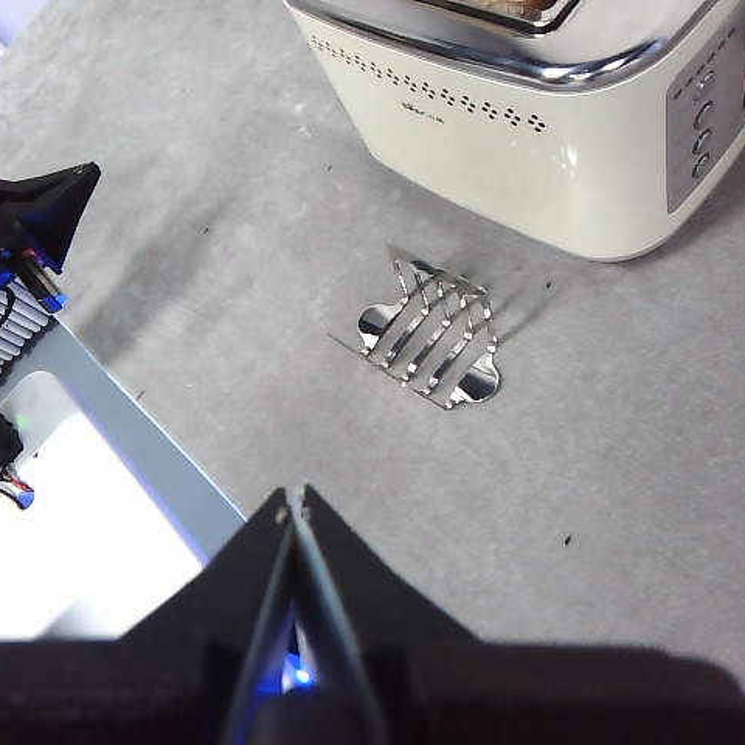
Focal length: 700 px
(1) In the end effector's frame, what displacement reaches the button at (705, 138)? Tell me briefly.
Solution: Approximately 21.0cm to the right, 5.2cm up and 27.4cm forward.
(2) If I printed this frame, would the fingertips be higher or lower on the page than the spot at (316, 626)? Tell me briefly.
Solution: The fingertips are higher in the frame.
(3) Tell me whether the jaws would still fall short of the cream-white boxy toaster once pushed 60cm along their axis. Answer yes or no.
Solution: no
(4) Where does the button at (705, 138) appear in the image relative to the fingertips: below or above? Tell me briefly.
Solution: In the image, the button at (705, 138) is above the fingertips.
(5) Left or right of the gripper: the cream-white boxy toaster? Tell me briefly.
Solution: Looks like right.
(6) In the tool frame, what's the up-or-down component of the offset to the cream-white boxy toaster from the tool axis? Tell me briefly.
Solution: About 6.1cm up.
